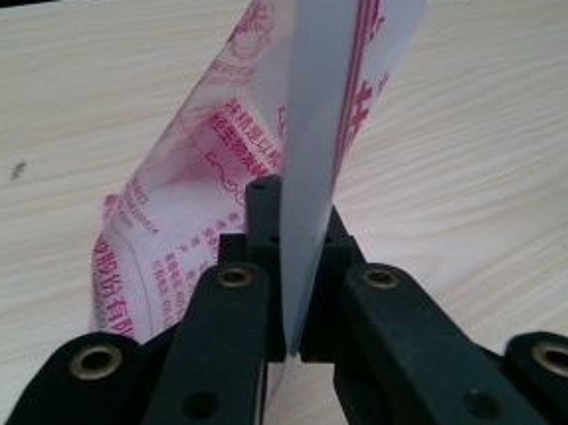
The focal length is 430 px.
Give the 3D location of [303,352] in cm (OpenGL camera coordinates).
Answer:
(0.4, -2.8, -8.6)

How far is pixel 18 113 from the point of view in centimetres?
26.8

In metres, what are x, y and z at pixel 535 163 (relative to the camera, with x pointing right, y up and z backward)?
(0.160, 0.032, -0.286)

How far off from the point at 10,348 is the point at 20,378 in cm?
1.5

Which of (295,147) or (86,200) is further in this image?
(86,200)

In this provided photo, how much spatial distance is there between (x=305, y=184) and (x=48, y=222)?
194 mm

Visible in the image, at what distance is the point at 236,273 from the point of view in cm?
7.7

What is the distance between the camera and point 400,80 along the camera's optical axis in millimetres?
337

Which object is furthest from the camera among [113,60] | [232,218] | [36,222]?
[113,60]

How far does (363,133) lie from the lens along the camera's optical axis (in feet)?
0.947

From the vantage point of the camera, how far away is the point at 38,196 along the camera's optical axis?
22.5 centimetres

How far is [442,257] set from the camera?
0.228 metres

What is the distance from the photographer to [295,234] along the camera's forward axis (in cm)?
7.2

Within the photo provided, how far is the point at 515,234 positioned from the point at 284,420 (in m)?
0.163

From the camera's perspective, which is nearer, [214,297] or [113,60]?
[214,297]

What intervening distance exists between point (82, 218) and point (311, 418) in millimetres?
149

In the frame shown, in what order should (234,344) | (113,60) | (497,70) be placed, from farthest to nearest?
(497,70) > (113,60) > (234,344)

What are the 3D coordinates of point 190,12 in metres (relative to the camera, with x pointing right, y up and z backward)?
(-0.084, 0.180, -0.381)

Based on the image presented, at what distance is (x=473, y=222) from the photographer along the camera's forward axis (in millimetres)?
247

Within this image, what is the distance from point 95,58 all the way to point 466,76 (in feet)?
0.948

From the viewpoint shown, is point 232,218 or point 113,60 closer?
point 232,218

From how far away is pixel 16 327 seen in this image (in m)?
0.178

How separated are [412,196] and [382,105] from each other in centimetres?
8.7
